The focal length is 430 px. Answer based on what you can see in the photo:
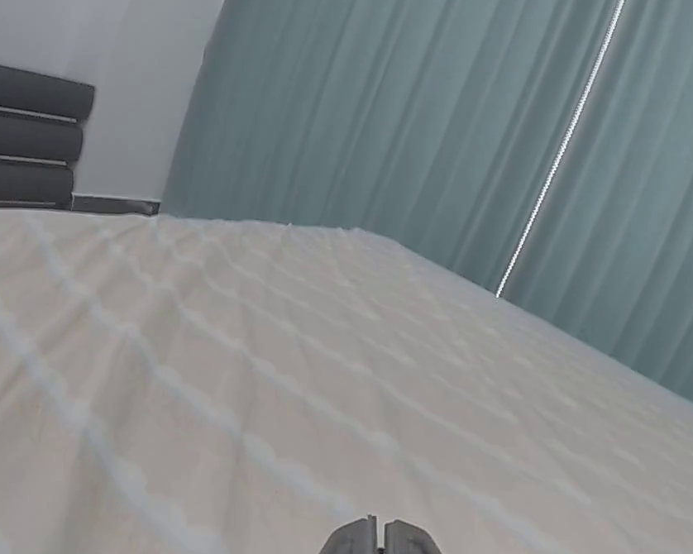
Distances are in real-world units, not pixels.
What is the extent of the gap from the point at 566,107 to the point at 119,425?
55.84 inches

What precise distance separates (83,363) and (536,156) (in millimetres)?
1334

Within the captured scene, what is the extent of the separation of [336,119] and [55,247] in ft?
4.54

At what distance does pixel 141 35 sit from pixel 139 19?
0.07 m

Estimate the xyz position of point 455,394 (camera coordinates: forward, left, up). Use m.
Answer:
(0.401, -0.106, -0.115)

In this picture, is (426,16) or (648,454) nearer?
(648,454)

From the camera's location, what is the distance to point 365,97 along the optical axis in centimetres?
154.5

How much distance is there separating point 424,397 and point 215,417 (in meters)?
0.20

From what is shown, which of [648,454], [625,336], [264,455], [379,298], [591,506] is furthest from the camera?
[625,336]

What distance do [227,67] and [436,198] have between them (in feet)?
3.79

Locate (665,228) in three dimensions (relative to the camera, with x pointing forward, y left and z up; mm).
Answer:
(1068, -929, 158)

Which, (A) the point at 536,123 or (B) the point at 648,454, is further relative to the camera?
(A) the point at 536,123

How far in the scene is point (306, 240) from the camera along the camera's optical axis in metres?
0.79

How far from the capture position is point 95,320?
11.63 inches

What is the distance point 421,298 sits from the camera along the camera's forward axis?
2.314ft

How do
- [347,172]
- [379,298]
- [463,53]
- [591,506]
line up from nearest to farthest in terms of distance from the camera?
[591,506]
[379,298]
[463,53]
[347,172]

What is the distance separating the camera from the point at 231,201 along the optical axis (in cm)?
188.7

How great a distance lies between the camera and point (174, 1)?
5.245 feet

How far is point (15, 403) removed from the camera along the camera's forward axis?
0.624 ft

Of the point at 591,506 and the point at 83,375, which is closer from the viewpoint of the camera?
the point at 83,375

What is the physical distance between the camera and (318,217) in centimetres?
165.2

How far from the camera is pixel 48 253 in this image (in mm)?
351

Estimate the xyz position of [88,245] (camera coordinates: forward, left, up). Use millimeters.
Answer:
(400, 259, 35)
